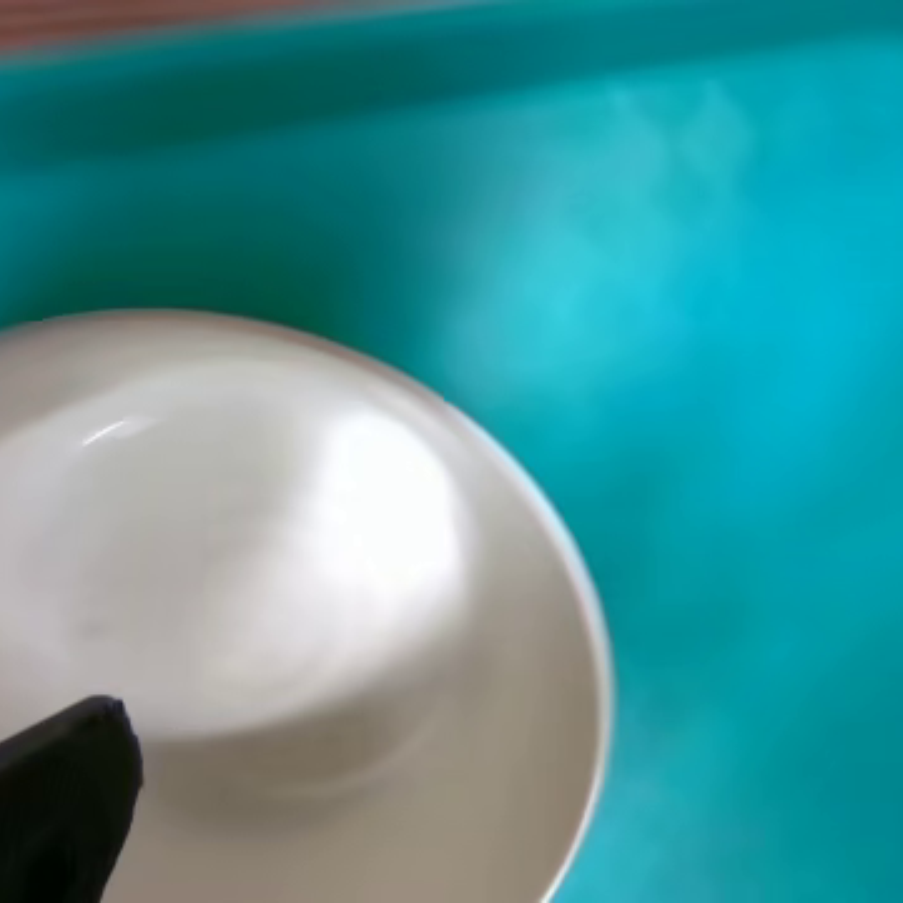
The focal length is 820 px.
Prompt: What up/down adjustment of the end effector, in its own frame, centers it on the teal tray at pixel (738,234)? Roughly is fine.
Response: 4cm up.

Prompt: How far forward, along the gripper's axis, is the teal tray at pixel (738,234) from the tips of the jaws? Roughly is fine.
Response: 9cm.

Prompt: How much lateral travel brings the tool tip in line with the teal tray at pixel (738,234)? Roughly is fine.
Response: 4cm to the right.

